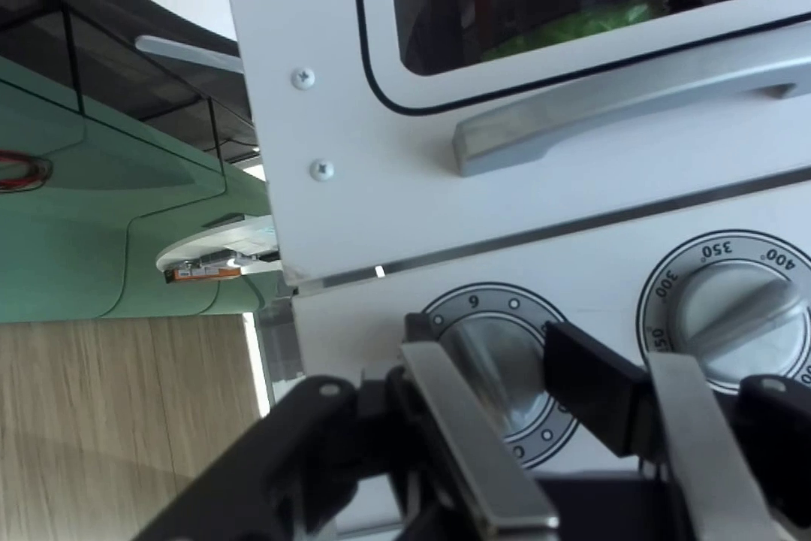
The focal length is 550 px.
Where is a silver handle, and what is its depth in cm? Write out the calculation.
Position in the image: (773, 305)
Endpoints: (684, 349), (800, 291)
Size in pixels = √((800 - 684)² + (349 - 291)²) = 130 px
Physical size ≈ 3.9 cm
Distance = focal length · physical size / size in pixels = 550 · 3.9 / 130 = 16.5 cm
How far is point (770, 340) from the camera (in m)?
0.168
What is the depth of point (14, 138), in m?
1.464
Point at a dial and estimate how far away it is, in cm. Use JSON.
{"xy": [740, 306], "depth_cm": 17.0}
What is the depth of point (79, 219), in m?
2.098
